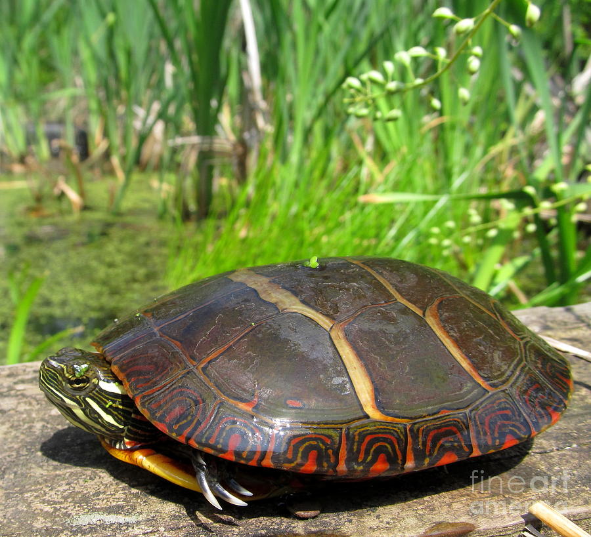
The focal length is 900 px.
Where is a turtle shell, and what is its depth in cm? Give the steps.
Location: (337, 368)
Opposite edges: (104, 355), (570, 378)
Apparent span = sqrt((570 - 104)^2 + (378 - 355)^2) = 467 px
Physical span: about 13.5 cm
Depth = focal length * physical span / apparent span = 900 * 13.5 / 467 = 26.0 cm
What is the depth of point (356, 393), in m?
0.252
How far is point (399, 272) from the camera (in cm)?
28.8
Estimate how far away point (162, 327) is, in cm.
27.2
